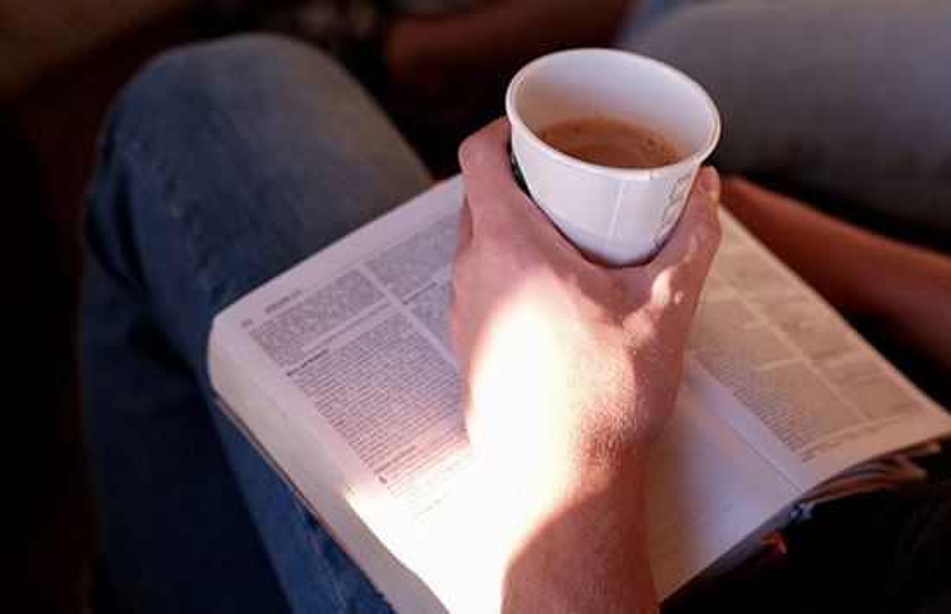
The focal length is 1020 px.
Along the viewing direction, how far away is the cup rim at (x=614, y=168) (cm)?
36.2
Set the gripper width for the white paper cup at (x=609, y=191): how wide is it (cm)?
7.9
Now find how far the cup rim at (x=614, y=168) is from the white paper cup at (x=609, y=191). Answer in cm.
0.8
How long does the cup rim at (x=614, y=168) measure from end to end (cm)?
7.6
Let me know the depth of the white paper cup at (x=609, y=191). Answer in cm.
36.3
